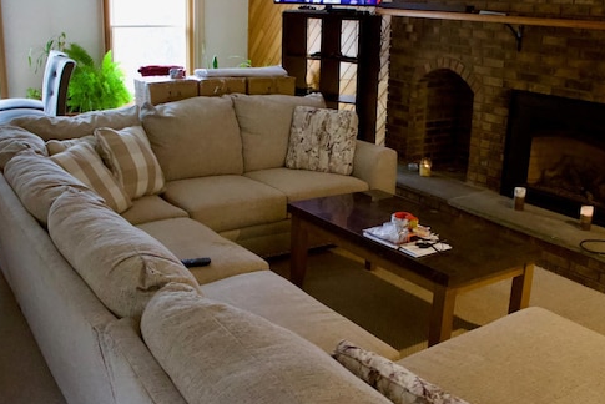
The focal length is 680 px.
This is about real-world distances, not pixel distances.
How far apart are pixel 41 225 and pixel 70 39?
451 cm

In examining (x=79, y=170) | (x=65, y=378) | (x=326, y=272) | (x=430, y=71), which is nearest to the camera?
(x=65, y=378)

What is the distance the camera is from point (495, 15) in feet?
13.7

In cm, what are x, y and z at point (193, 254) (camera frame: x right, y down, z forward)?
(-45, 22, 288)

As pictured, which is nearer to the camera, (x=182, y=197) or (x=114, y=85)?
(x=182, y=197)

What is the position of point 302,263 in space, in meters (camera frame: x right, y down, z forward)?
(0.00, 0.32, 3.50)

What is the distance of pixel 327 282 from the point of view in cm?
368

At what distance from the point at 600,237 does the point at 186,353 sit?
314cm

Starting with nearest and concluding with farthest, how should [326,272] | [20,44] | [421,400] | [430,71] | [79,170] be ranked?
[421,400]
[79,170]
[326,272]
[430,71]
[20,44]

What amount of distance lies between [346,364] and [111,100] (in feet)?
17.5

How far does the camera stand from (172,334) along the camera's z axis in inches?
57.6

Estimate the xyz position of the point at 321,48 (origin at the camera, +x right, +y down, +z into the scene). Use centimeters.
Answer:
(16, -130, 578)

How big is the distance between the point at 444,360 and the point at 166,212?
5.94ft

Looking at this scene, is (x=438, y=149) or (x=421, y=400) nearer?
(x=421, y=400)

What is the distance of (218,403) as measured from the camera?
1.24 m

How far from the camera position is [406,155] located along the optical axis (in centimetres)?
546

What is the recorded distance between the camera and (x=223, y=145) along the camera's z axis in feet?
13.2

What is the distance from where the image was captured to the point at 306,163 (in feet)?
13.9

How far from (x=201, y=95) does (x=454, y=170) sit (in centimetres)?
213

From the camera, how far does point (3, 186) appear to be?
2.66m

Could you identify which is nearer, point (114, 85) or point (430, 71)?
point (430, 71)

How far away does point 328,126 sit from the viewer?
418 centimetres

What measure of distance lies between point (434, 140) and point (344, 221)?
2.56 meters
